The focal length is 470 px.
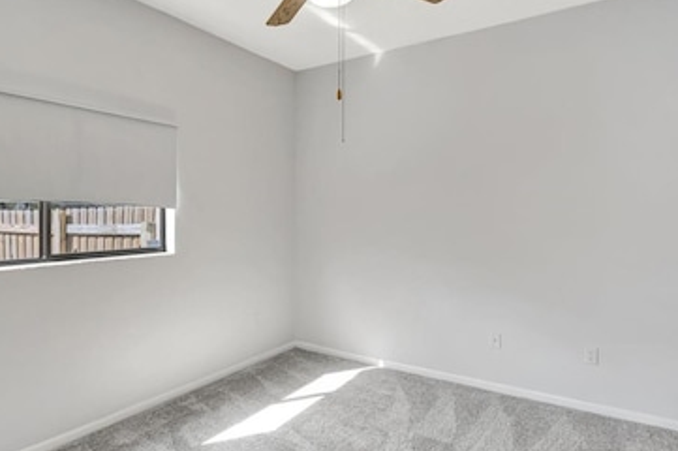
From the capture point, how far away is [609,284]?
10.6 feet

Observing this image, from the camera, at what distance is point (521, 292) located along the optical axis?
348cm

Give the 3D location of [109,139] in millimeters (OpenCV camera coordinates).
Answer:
(-1399, -519, 2659)

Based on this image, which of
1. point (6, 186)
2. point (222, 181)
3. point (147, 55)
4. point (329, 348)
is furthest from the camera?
point (329, 348)

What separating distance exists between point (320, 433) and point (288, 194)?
2172 mm

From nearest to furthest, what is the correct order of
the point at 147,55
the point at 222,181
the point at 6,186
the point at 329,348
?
the point at 6,186
the point at 147,55
the point at 222,181
the point at 329,348

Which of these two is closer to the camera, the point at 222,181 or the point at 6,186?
the point at 6,186

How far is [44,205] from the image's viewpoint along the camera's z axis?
2422 millimetres

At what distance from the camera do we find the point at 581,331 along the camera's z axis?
10.9 ft

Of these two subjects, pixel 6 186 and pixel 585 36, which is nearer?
pixel 6 186

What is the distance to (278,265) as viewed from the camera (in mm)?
4214

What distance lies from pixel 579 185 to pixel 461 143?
813mm

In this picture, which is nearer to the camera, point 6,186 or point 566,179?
point 6,186

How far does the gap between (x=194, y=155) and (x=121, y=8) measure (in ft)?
3.47

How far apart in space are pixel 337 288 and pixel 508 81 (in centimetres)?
211

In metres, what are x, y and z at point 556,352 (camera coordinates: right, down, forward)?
(1.40, 0.83, 3.38)

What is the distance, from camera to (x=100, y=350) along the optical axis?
2.64 metres

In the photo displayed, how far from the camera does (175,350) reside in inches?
124

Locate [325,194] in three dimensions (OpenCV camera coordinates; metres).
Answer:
(-0.15, -0.29, 4.22)

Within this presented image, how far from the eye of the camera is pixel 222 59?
11.5 feet

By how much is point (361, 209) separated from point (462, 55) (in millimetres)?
1415

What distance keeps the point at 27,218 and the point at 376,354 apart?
284 centimetres

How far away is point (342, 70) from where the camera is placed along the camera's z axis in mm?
4054
